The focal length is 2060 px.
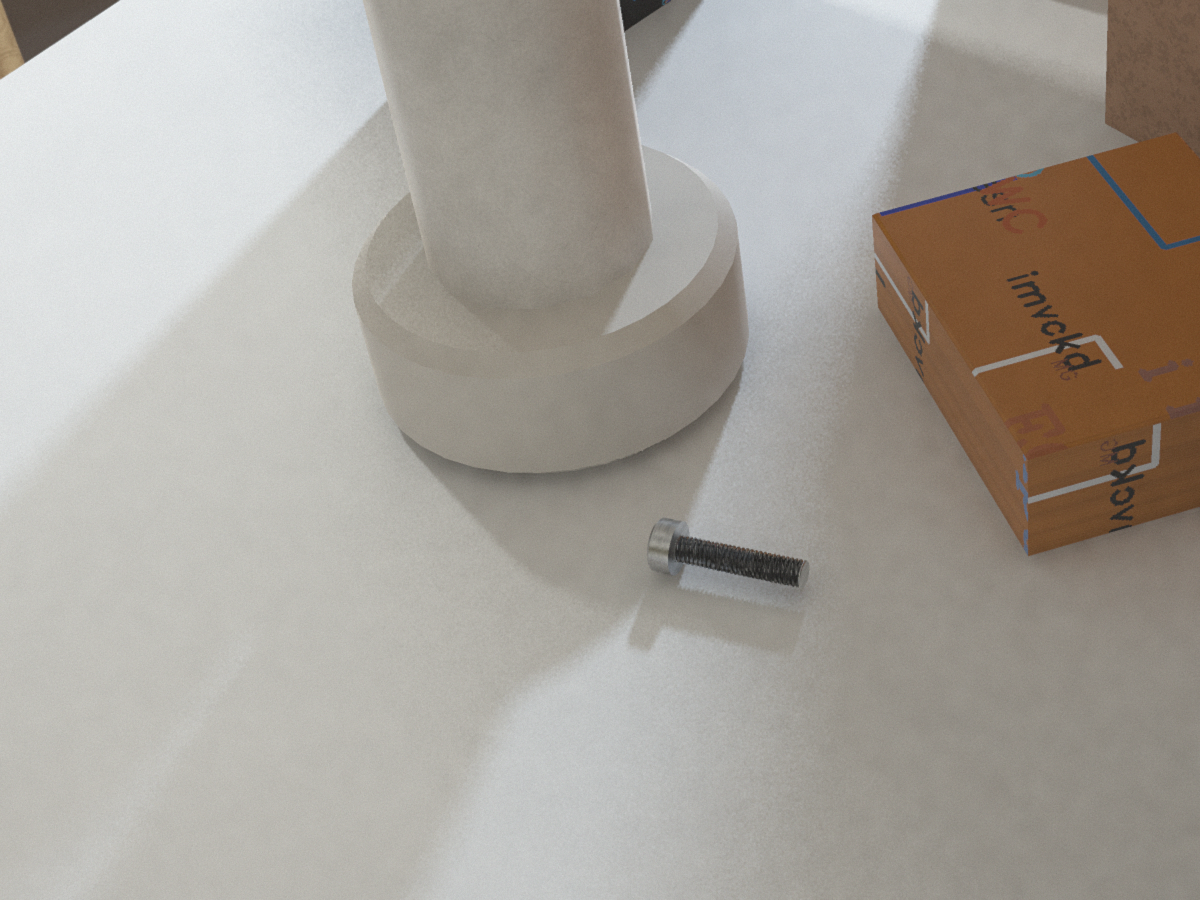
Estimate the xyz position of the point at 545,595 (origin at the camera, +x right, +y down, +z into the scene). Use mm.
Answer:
(-11, 30, 428)

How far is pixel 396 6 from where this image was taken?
401mm

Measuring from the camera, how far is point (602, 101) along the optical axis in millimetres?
419

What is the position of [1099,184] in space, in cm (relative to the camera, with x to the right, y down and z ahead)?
(11.1, -5.9, 45.8)

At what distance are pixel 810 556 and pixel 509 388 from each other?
72 mm

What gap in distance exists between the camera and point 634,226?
44.5 cm

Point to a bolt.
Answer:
[713,555]

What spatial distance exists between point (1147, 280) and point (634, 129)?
0.112 metres

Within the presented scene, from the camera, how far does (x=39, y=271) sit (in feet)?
1.782

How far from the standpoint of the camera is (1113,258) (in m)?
0.438

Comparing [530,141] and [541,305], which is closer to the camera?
[530,141]

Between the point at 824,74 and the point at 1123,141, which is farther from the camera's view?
the point at 824,74

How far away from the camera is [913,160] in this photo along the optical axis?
0.524 m

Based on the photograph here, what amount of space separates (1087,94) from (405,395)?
0.671 ft

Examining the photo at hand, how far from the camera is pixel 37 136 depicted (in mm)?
595

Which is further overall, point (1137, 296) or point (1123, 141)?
point (1123, 141)

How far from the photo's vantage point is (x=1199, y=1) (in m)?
0.473

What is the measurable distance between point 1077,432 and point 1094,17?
0.202m
